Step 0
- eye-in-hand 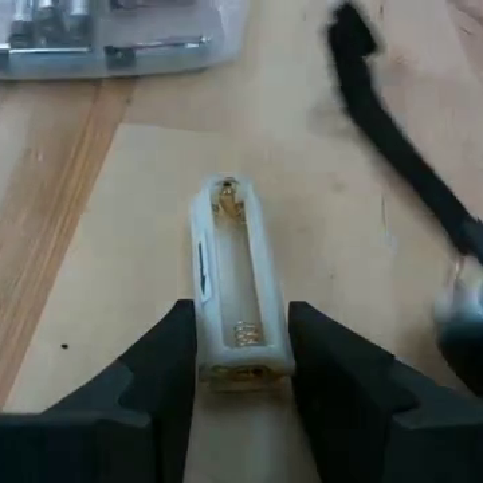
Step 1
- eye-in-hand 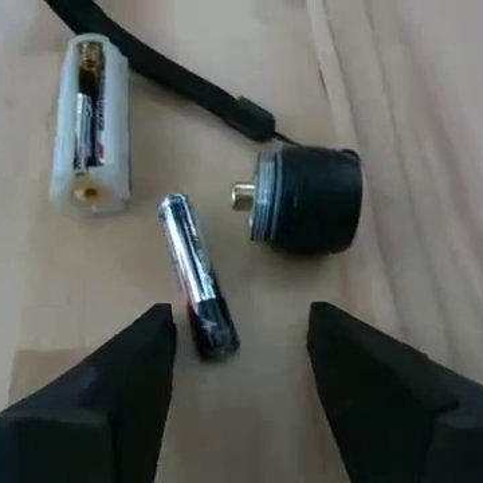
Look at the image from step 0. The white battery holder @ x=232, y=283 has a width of 2 centimeters.
